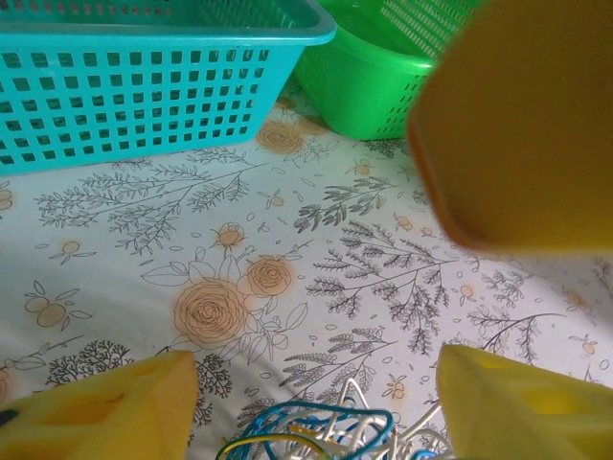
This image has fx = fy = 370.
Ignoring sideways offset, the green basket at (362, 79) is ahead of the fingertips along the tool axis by 228 mm.
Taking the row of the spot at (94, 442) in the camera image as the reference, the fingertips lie above it.
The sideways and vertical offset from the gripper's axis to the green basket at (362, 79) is 36 mm to the right and 53 mm up.
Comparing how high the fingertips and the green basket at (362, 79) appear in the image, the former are lower.
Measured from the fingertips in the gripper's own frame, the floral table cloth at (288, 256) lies 16 mm to the left, 50 mm down and 143 mm forward.
